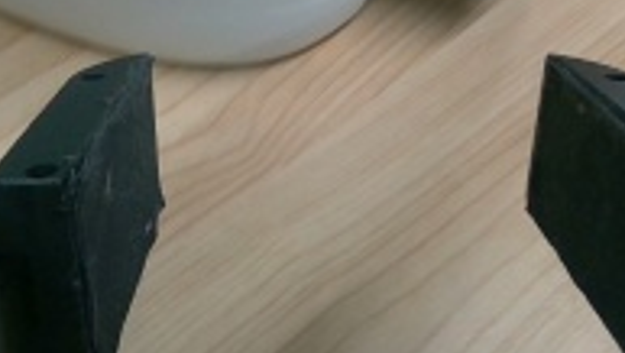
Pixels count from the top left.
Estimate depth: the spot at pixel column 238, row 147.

roughly 16.3 cm

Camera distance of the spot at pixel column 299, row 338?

roughly 14.2 cm

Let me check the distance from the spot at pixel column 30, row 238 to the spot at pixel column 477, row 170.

roughly 12.0 cm

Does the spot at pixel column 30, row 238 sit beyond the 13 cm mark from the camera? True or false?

false

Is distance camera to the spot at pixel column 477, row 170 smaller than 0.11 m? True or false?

false

